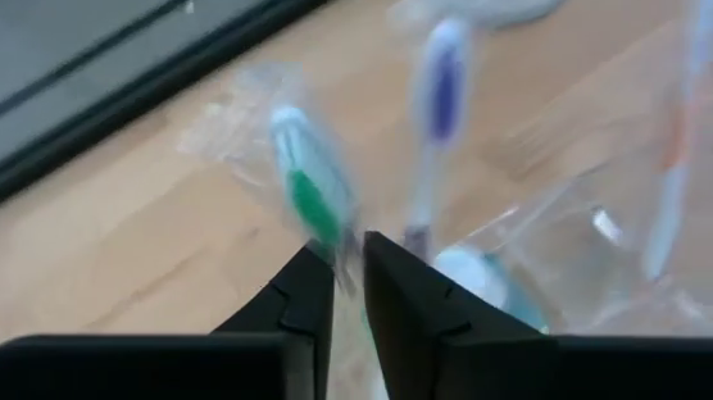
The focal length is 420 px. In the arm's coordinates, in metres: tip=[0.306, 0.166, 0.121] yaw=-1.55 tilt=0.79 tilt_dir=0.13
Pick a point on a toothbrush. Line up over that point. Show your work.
Toothbrush: pixel (663, 235)
Where the gripper would land: (352, 307)
Offset right in the picture ≈ 0.165 m
Offset up in the picture ≈ 0.032 m
Picture right, in the arm's axes = (cos(yaw), sin(yaw)) = (cos(-1.55), sin(-1.55)) = (0.021, -1.000)
Picture up, in the arm's axes = (-sin(yaw), cos(yaw)) = (1.000, 0.021)
Move = offset right × picture right + offset up × picture up = 0.165 × (0.021, -1.000) + 0.032 × (1.000, 0.021) = (0.035, -0.164) m
Target = tip + move = (0.306, 0.166) + (0.035, -0.164) = (0.341, 0.002) m
Length of the move = √(0.035² + (-0.164)²) = 0.168 m
Lined up to begin with (within 0.02 m)? 0.168 ≥ 0.02, so no
